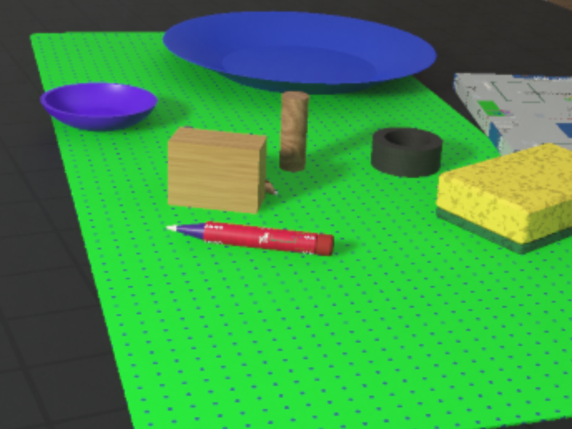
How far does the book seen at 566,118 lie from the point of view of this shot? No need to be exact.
84 cm.
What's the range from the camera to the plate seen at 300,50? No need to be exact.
101 cm.
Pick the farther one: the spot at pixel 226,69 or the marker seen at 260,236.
The spot at pixel 226,69.
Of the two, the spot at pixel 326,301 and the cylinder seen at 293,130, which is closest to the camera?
The spot at pixel 326,301.
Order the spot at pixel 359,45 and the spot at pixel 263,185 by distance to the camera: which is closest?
The spot at pixel 263,185.
